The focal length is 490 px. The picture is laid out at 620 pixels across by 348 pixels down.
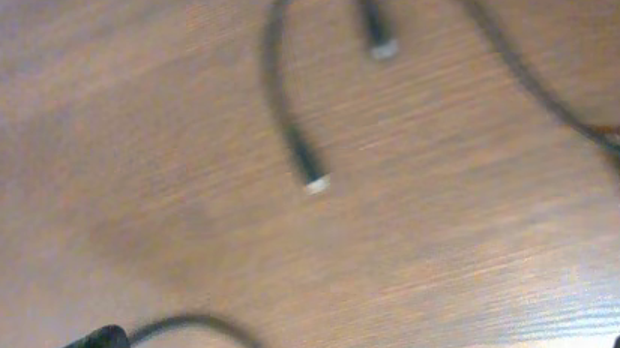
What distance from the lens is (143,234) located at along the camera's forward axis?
373mm

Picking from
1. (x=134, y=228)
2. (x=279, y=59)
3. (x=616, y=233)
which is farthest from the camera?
(x=134, y=228)

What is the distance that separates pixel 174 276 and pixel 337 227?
0.410 ft

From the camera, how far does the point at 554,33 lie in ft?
0.98

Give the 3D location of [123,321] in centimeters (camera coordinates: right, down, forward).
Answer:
(-13.5, 10.9, 37.7)

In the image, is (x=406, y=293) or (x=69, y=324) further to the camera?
(x=69, y=324)

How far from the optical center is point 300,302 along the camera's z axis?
1.122 ft

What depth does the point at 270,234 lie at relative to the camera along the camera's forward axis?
13.69 inches

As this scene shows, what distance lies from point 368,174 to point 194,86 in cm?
14.1

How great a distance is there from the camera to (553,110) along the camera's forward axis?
299 millimetres

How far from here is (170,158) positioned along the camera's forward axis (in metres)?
0.37

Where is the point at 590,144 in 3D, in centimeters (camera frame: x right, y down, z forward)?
(18.1, -1.9, 29.3)

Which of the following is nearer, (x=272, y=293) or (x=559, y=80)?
(x=559, y=80)

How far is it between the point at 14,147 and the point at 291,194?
221 millimetres

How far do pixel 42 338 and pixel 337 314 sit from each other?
0.23 m

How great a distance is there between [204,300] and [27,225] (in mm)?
151

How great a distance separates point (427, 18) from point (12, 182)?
332mm

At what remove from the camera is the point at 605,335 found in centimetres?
29.0

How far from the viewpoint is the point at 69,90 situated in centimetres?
38.8

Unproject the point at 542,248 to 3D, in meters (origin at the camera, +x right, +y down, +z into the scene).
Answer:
(0.152, 0.049, 0.300)

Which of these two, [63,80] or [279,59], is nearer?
[279,59]

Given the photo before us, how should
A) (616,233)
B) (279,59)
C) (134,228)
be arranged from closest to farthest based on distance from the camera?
(616,233), (279,59), (134,228)

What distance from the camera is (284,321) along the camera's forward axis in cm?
34.5
